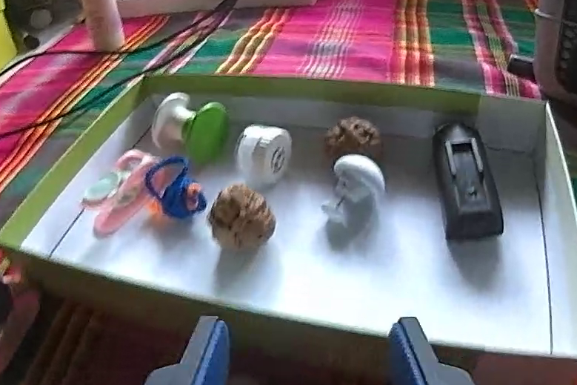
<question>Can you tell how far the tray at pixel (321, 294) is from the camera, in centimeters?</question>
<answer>Its depth is about 18.5 centimeters.</answer>
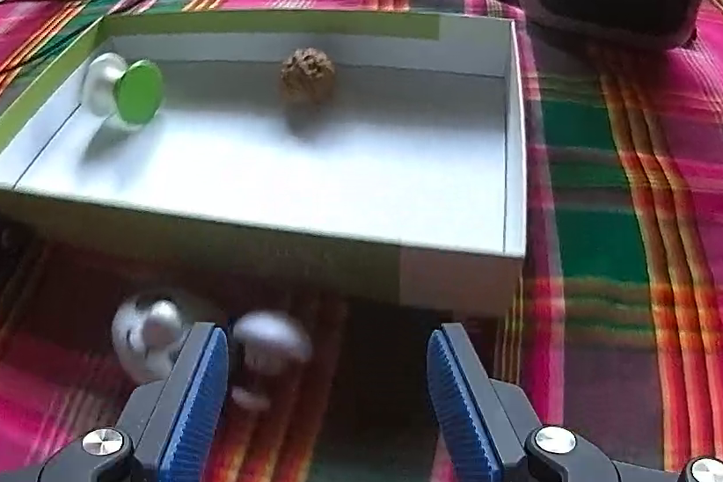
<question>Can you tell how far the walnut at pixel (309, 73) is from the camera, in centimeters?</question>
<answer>Its depth is about 25.1 centimeters.</answer>
